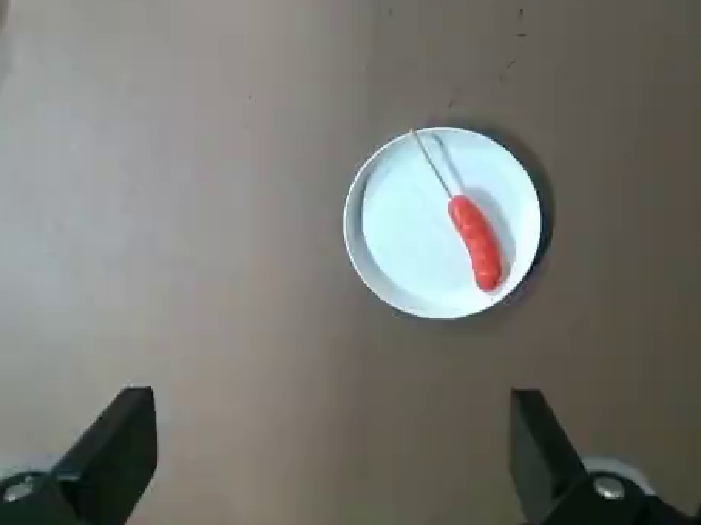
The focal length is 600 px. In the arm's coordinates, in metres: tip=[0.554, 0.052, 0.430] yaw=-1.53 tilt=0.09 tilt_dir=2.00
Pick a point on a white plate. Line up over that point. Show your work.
White plate: at (406, 250)
Where the gripper would land: (398, 177)
Offset right in the image ≈ 0.008 m
Offset up in the image ≈ -0.072 m
Image right, in the arm's axes = (cos(yaw), sin(yaw)) = (cos(-1.53), sin(-1.53)) = (0.041, -0.999)
Image up, in the arm's axes = (-sin(yaw), cos(yaw)) = (0.999, 0.041)
Move = offset right × image right + offset up × image up = 0.008 × (0.041, -0.999) + (-0.072) × (0.999, 0.041) = (-0.072, -0.011) m
Goal = tip + move = (0.554, 0.052) + (-0.072, -0.011) = (0.482, 0.041) m
Length of the move = √((-0.072)² + (-0.011)²) = 0.073 m
Lined up already (within 0.02 m)? 0.073 ≥ 0.02, so no
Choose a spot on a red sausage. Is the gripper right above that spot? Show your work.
Red sausage: at (468, 220)
Where the gripper would land: (398, 177)
Offset right in the image ≈ 0.065 m
Offset up in the image ≈ -0.037 m
Image right, in the arm's axes = (cos(yaw), sin(yaw)) = (cos(-1.53), sin(-1.53)) = (0.041, -0.999)
Image up, in the arm's axes = (-sin(yaw), cos(yaw)) = (0.999, 0.041)
Move = offset right × image right + offset up × image up = 0.065 × (0.041, -0.999) + (-0.037) × (0.999, 0.041) = (-0.034, -0.066) m
Goal = tip + move = (0.554, 0.052) + (-0.034, -0.066) = (0.520, -0.014) m
Length of the move = √((-0.034)² + (-0.066)²) = 0.074 m
Lined up (within 0.02 m)? 0.074 ≥ 0.02, so no
